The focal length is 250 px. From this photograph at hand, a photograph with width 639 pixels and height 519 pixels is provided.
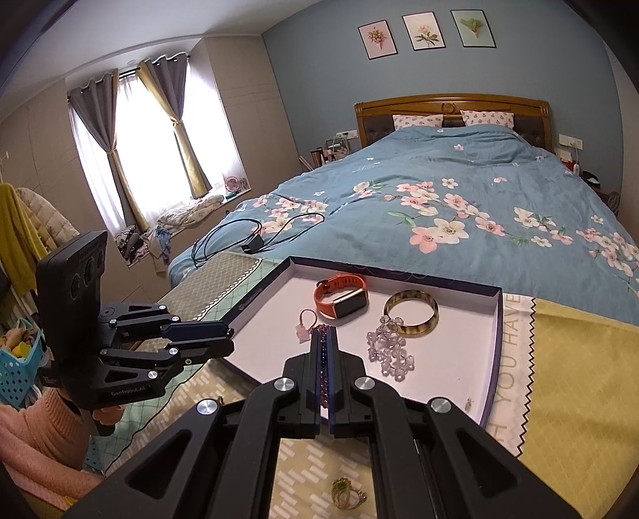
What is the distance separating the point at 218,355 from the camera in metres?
0.18

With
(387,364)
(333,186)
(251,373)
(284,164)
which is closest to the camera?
(387,364)

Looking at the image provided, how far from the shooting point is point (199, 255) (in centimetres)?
91.4

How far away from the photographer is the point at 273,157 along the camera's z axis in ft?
8.30

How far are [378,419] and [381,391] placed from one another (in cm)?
1.4

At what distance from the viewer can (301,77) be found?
6.795ft

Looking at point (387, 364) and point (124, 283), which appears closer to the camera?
point (387, 364)

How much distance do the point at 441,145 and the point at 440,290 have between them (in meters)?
1.49

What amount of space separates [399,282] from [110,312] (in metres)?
0.32

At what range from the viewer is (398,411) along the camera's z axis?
6.4cm

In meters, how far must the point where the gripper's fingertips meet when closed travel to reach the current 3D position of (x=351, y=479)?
0.12

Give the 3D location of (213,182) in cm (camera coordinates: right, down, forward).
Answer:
(-117.8, -103.5, 238.4)

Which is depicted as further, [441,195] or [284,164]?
[284,164]

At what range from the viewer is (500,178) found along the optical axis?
771 millimetres

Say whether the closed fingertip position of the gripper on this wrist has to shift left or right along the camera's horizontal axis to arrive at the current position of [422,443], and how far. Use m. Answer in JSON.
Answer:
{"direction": "right", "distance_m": 0.032}

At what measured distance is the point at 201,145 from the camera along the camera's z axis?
212.3 cm

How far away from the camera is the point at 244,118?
6.938 feet

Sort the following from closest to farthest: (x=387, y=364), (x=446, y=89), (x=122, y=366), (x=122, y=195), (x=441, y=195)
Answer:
1. (x=122, y=366)
2. (x=387, y=364)
3. (x=441, y=195)
4. (x=446, y=89)
5. (x=122, y=195)

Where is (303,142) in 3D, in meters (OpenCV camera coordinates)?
(-0.211, -1.622, 2.657)

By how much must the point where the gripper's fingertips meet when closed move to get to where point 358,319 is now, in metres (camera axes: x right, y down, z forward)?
(0.042, 0.013, 0.149)

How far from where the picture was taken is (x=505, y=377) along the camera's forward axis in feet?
0.54

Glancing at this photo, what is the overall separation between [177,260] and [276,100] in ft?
7.99

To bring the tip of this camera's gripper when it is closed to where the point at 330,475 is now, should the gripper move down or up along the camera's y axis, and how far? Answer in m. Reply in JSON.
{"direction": "down", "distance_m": 0.120}

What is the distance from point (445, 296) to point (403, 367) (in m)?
0.10

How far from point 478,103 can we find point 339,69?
1.39m

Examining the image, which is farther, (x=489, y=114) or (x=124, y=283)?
(x=124, y=283)

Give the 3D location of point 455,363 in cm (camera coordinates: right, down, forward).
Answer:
(12.7, 8.2, 19.8)
